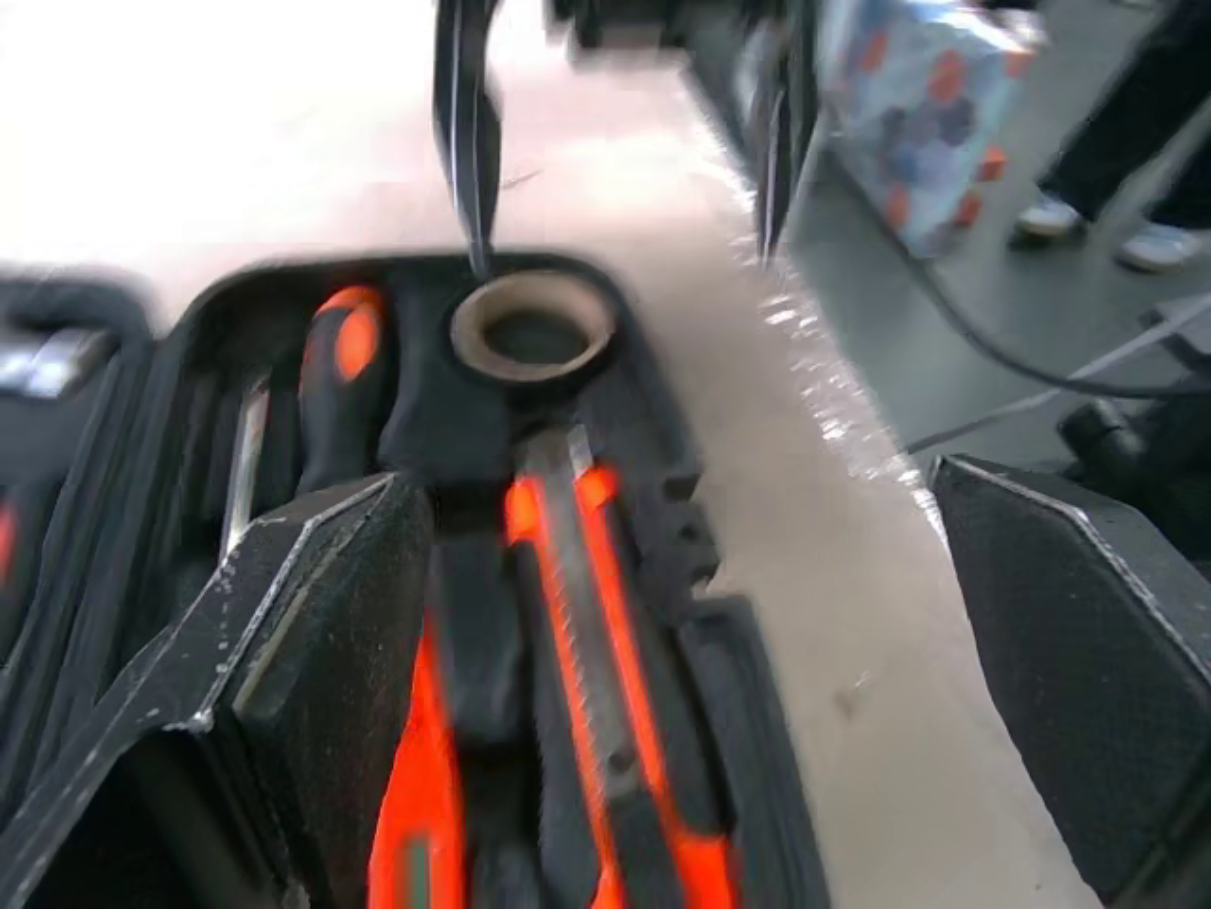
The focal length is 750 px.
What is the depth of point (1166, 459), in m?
0.425
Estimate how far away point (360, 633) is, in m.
0.072
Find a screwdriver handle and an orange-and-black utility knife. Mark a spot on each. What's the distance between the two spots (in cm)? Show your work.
Screwdriver handle: pixel (343, 383), depth: about 21.3 cm
Orange-and-black utility knife: pixel (632, 834), depth: about 14.2 cm
Difference in the image plane: about 12.2 cm
Depth difference = 21.3 - 14.2 = 7.1 cm
Distance = sqrt(difference in the image plane^2 + depth difference^2) = sqrt(12.2^2 + 7.1^2) = 14.1 cm
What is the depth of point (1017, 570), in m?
0.081
